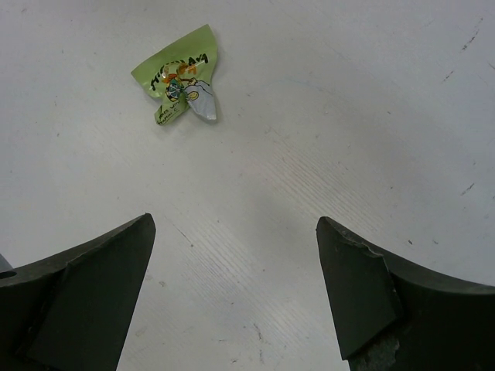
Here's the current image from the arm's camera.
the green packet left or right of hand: left
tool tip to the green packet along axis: 16.6 cm
